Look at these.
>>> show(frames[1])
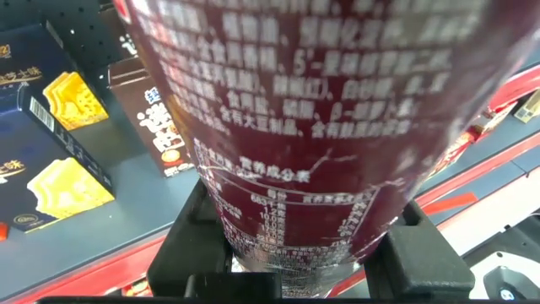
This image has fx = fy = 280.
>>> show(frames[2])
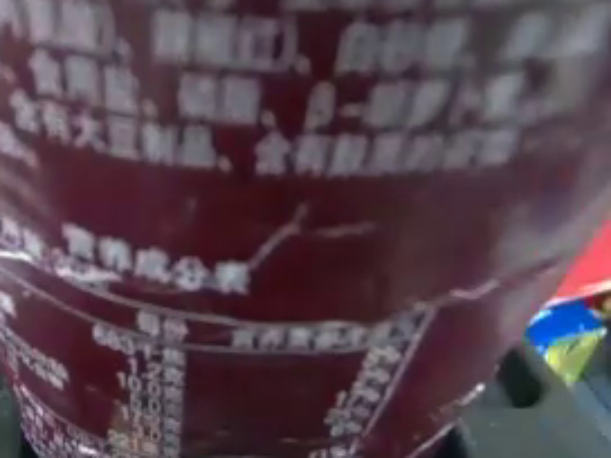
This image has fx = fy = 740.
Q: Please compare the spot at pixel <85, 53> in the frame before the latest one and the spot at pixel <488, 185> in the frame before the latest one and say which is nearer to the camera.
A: The spot at pixel <85, 53> in the frame before the latest one is nearer the lens.
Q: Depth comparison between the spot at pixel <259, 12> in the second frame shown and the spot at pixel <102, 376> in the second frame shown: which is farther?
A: The spot at pixel <102, 376> in the second frame shown sits farther back.
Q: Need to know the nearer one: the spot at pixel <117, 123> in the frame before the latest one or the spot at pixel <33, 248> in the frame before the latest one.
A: The spot at pixel <33, 248> in the frame before the latest one, by the look of it.
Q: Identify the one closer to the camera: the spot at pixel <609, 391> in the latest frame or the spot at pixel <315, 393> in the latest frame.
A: Going with the spot at pixel <315, 393> in the latest frame.
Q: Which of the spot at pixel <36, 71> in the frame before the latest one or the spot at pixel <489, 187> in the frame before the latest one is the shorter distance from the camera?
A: The spot at pixel <36, 71> in the frame before the latest one, by the look of it.
